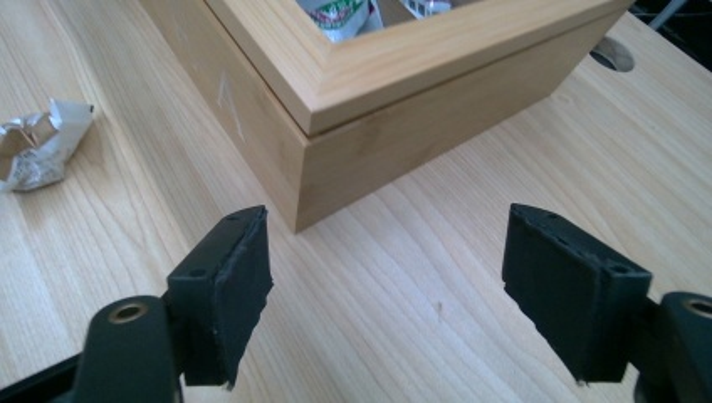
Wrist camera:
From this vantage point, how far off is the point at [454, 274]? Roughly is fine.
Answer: around 19 cm
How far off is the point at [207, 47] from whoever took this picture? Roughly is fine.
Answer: around 17 cm
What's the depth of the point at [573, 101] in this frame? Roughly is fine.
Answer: around 28 cm
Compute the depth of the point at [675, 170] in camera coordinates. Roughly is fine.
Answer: around 27 cm
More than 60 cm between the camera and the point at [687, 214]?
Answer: no
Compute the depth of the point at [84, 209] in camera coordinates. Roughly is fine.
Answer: around 17 cm
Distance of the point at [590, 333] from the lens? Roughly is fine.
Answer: around 7 cm
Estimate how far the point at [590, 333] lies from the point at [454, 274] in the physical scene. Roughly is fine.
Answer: around 13 cm
